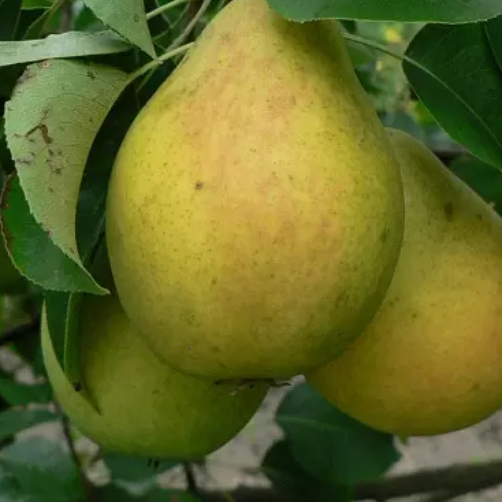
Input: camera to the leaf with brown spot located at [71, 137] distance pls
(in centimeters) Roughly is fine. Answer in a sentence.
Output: The leaf with brown spot located at [71, 137] sits about 39 cm away.
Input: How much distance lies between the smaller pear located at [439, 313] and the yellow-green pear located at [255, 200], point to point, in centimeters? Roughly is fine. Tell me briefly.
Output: Best guess: 9 cm.
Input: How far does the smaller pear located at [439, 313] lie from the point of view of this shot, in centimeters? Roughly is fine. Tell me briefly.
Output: Maybe 43 cm.
